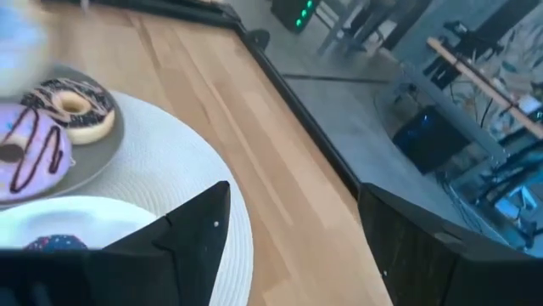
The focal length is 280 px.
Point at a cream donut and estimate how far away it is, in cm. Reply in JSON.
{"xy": [74, 101], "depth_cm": 29.2}
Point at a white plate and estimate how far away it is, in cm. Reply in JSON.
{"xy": [98, 219], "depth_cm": 25.0}
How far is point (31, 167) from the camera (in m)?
0.229
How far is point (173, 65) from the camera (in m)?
0.463
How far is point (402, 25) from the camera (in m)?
4.178
